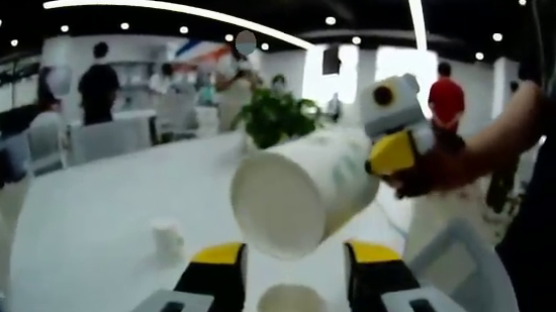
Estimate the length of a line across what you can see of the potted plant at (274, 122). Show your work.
Actual size ~ 26.1 cm
Edges: (255, 145), (296, 98)
Size in the image = sqrt((296 - 255)**2 + (145 - 98)**2) = 62 px
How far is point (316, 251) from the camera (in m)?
0.412
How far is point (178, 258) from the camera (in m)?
0.338
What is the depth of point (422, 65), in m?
4.246
